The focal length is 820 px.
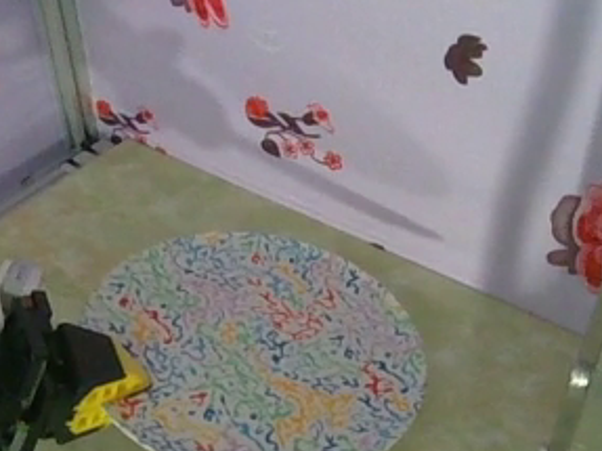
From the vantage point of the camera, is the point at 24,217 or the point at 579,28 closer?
the point at 579,28

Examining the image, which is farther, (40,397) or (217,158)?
(217,158)

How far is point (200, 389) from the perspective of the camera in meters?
0.562

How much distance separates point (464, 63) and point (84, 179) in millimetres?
447

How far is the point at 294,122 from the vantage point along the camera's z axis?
77.4cm

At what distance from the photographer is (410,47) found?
655 mm

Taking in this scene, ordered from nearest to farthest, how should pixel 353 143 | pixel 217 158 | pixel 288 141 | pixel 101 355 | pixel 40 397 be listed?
pixel 40 397
pixel 101 355
pixel 353 143
pixel 288 141
pixel 217 158

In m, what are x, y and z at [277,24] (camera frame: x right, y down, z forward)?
(-0.021, -0.179, 0.724)

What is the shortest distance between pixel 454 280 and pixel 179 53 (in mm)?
350

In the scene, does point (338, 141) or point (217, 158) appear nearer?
point (338, 141)

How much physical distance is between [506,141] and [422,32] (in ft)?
0.354

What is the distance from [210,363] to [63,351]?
111 millimetres

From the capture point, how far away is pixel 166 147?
91.3 cm

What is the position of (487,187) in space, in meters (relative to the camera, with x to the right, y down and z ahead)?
(0.153, -0.032, 0.683)

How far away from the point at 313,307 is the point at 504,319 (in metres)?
0.185

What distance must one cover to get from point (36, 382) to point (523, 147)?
39.9 cm

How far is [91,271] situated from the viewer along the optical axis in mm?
770

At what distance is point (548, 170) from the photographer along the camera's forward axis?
641 millimetres

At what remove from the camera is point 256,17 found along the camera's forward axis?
0.732 meters

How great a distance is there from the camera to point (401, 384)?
58.5 cm

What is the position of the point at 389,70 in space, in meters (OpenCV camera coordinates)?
(0.072, -0.129, 0.679)

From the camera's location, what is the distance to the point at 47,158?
0.958 m

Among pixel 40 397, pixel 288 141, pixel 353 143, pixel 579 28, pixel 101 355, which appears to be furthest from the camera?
pixel 288 141
